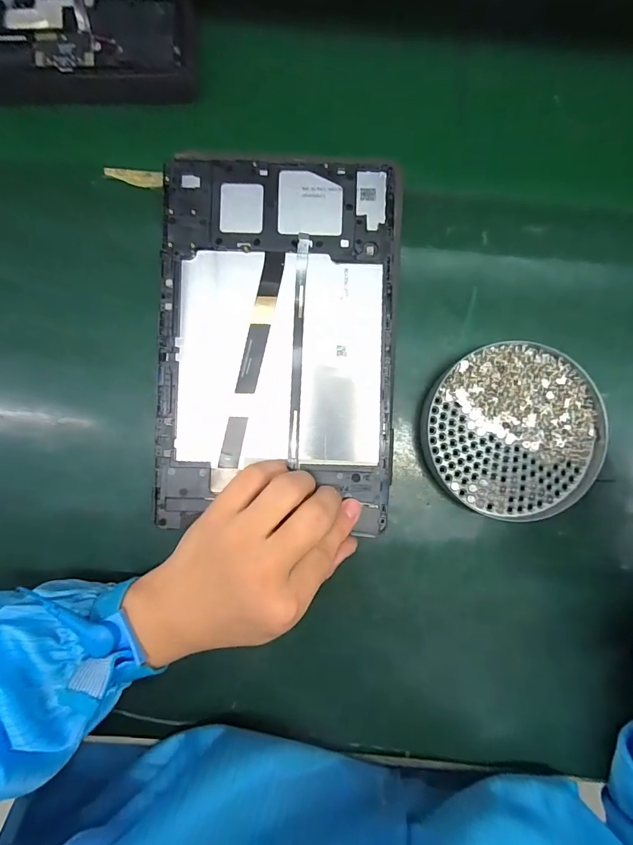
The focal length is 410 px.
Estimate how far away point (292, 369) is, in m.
0.259
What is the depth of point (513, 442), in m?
0.265
